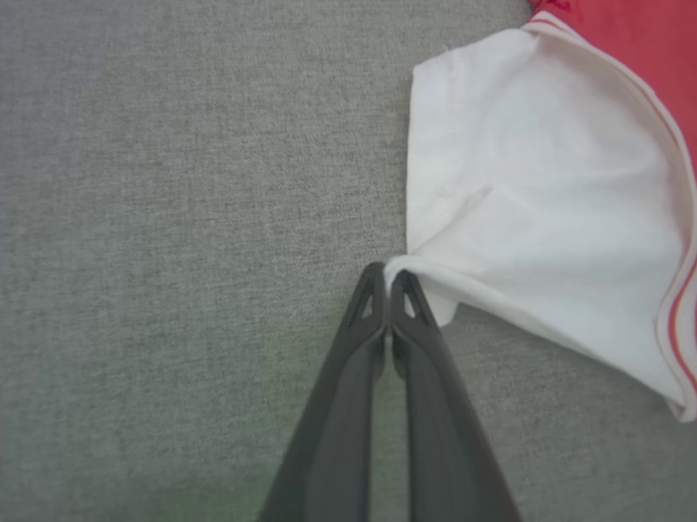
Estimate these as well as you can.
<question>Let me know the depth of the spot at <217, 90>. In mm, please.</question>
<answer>Maybe 120 millimetres.</answer>
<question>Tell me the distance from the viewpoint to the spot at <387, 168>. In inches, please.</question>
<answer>Its depth is about 4.7 inches.</answer>
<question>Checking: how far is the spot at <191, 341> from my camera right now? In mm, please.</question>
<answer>Approximately 103 millimetres.</answer>
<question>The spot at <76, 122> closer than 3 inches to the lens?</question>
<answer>no</answer>
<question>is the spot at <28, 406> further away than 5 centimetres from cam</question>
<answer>yes</answer>
